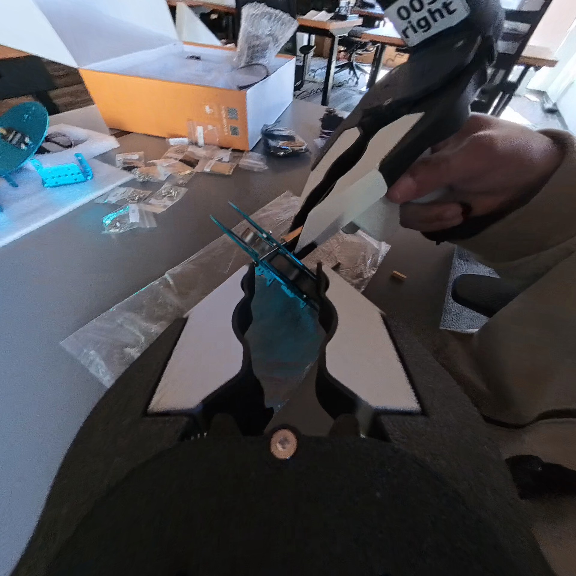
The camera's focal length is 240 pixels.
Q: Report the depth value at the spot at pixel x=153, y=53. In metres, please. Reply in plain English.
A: 0.523 m from the camera.
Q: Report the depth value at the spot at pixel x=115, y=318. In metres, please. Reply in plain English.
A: 0.217 m from the camera.
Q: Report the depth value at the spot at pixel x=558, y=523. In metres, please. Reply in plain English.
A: 0.138 m from the camera.
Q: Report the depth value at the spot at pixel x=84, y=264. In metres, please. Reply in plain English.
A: 0.252 m from the camera.
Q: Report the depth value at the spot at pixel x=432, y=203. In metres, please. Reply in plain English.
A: 0.190 m from the camera.
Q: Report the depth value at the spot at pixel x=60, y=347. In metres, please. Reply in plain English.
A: 0.198 m from the camera.
